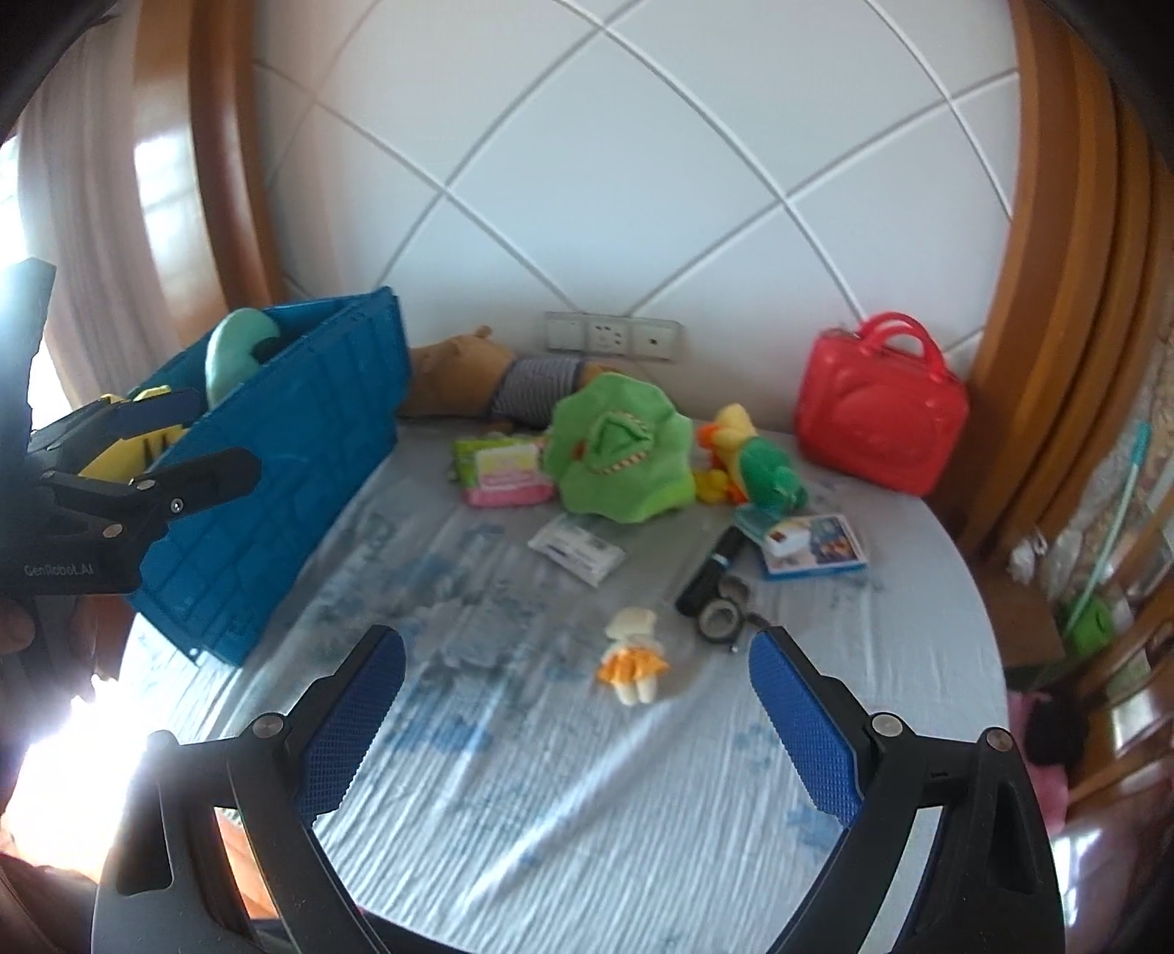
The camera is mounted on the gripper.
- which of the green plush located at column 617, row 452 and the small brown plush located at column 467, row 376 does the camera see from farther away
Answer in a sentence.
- Between the green plush located at column 617, row 452 and the small brown plush located at column 467, row 376, the greater distance from the camera belongs to the small brown plush.
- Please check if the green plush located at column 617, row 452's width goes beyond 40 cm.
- Nope.
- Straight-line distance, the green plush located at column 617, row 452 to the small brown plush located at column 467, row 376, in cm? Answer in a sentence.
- The Euclidean distance from the green plush located at column 617, row 452 to the small brown plush located at column 467, row 376 measures 33.5 cm.
